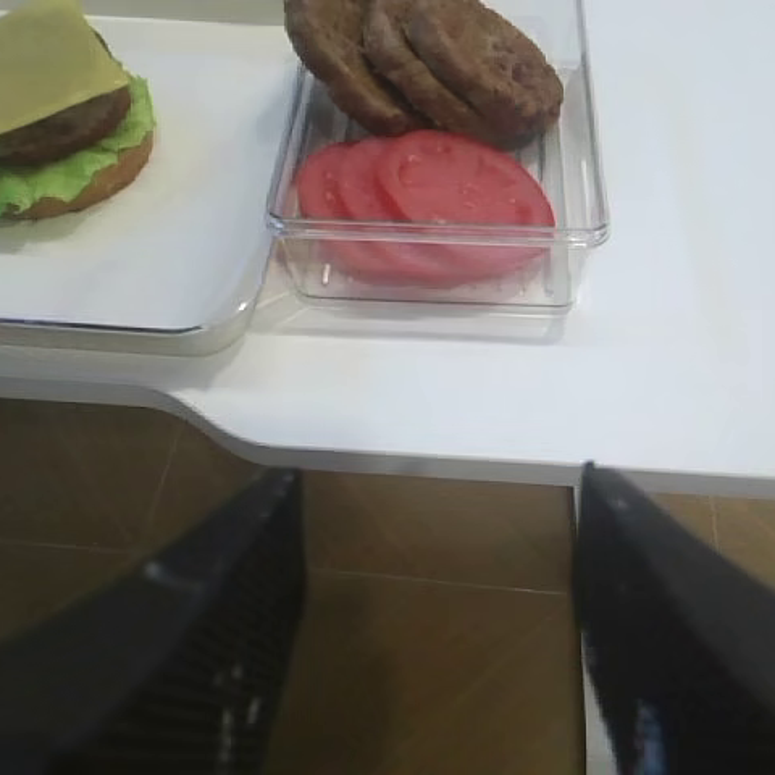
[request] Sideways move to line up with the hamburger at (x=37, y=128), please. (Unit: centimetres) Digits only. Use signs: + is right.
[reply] -17.1
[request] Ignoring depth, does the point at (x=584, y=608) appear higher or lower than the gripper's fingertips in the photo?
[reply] lower
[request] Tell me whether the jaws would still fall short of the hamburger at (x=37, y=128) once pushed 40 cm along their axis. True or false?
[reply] false
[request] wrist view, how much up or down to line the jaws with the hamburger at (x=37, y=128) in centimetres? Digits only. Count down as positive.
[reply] -3.6
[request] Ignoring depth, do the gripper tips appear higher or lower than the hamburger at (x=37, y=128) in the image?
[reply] lower
